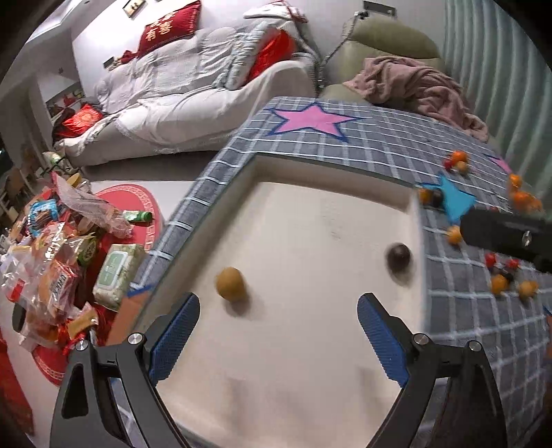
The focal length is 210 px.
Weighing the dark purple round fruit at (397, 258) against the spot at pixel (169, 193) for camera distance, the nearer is the dark purple round fruit at (397, 258).
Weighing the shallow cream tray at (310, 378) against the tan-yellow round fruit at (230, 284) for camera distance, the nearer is the shallow cream tray.
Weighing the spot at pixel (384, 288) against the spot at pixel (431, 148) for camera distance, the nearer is the spot at pixel (384, 288).
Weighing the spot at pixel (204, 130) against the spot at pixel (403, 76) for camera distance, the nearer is the spot at pixel (403, 76).
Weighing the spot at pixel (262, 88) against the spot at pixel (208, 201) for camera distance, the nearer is the spot at pixel (208, 201).
